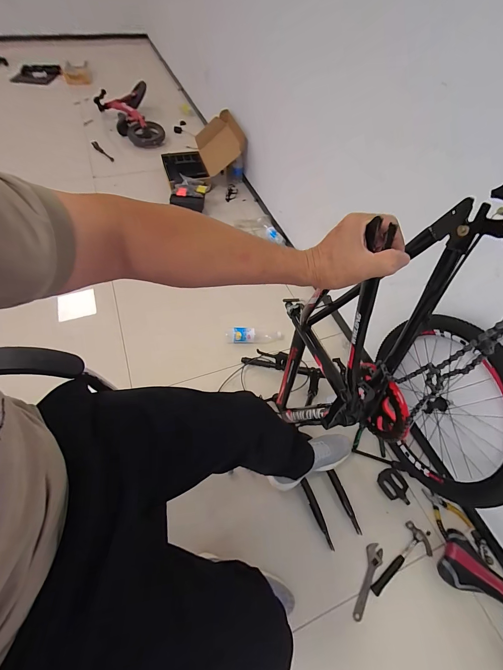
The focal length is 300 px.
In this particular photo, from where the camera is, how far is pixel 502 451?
698 millimetres

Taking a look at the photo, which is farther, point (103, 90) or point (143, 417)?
point (103, 90)

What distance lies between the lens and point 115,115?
79.04 inches

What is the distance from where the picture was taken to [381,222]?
0.33 m

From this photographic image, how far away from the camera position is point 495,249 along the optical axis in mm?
679

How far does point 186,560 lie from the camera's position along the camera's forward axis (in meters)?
0.45

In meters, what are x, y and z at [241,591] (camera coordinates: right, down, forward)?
(-0.015, 0.365, 0.423)

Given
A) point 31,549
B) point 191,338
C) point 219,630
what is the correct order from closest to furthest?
point 31,549, point 219,630, point 191,338

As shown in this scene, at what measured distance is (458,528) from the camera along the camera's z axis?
3.001 ft

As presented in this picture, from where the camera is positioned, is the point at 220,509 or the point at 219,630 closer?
the point at 219,630

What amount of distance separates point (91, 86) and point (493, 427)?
2.73m

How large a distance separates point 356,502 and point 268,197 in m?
1.76

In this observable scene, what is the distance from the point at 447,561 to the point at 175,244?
1084mm

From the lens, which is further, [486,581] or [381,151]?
[381,151]

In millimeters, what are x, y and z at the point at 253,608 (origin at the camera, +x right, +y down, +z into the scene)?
(2, 373, 406)

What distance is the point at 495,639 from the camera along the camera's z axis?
0.79 metres

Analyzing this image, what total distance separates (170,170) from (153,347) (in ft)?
3.63

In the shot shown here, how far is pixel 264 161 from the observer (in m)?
1.71

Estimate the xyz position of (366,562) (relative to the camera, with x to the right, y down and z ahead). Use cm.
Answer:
(33.0, 65.5, 85.6)

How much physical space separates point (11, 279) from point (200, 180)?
1721 millimetres

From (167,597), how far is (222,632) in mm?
85

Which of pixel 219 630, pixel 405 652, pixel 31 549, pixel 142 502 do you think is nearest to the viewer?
pixel 31 549

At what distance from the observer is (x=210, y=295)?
1728mm
